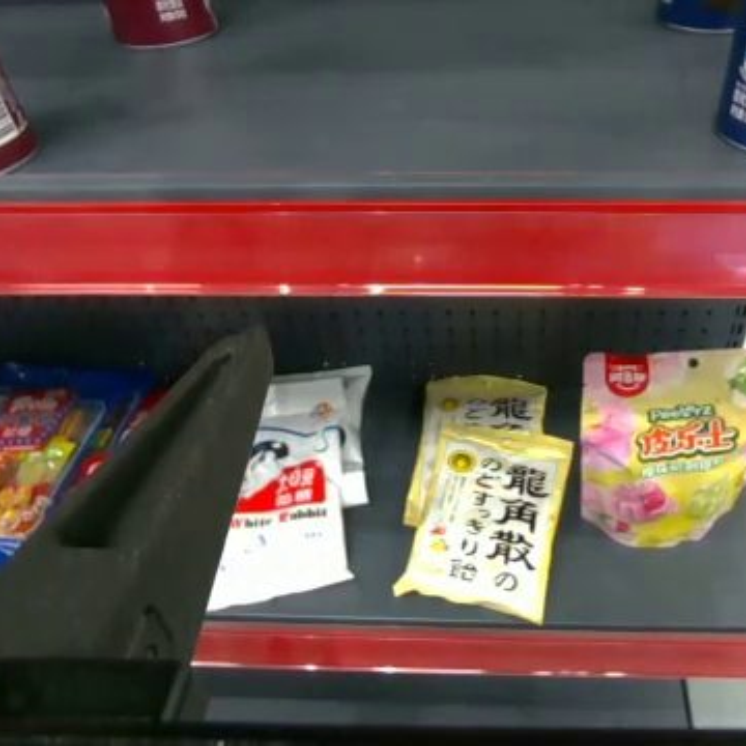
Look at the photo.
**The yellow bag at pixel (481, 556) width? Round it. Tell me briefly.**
Looks like 12 cm.

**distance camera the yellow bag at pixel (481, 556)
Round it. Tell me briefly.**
Its depth is about 62 cm.

